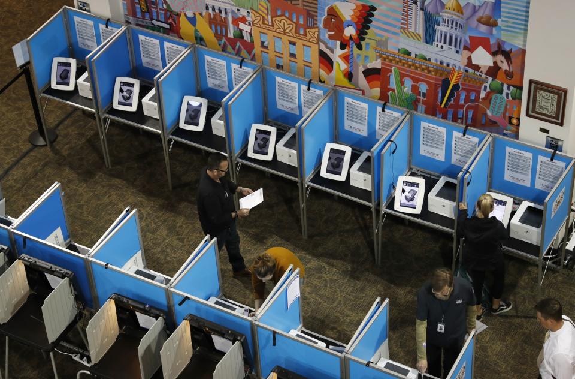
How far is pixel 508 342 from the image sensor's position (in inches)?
275

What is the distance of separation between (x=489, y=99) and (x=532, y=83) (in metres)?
0.47

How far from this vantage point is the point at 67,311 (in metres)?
6.50

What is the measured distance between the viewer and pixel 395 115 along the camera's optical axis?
25.1 feet

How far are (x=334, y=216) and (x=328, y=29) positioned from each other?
5.69ft

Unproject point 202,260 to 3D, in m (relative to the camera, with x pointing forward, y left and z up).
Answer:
(6.28, 0.60, -0.50)

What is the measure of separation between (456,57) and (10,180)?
454 centimetres

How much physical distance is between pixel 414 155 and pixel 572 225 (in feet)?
4.85

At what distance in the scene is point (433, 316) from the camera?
5.84 meters

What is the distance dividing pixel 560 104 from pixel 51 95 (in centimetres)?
498

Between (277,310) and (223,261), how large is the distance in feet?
6.37

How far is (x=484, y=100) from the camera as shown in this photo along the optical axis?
7.35 metres

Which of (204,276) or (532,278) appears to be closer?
(204,276)

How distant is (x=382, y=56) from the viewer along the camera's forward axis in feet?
25.1

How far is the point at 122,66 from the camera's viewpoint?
8836 millimetres

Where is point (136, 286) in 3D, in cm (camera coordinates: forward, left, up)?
(627, 107, -69)

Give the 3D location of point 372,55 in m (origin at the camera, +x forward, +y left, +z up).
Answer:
(7.72, -0.74, 1.17)

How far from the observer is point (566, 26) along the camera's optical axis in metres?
6.46

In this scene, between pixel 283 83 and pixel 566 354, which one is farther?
pixel 283 83

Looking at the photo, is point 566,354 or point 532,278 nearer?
point 566,354

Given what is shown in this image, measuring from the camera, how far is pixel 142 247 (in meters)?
6.85
